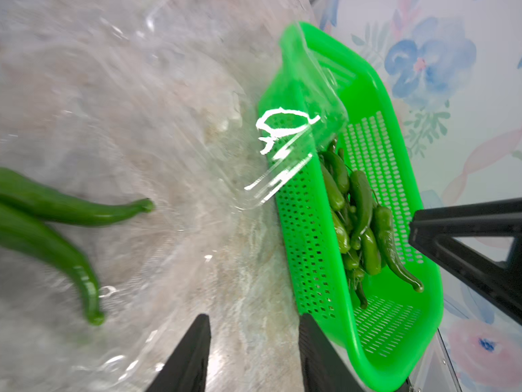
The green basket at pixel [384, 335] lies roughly 26.3 cm from the fingertips.
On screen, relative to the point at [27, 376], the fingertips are higher.
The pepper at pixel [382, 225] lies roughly 24.1 cm from the fingertips.
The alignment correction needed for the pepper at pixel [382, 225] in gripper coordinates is 15.7 cm right and 7.1 cm down.
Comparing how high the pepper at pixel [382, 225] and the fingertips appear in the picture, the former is higher.
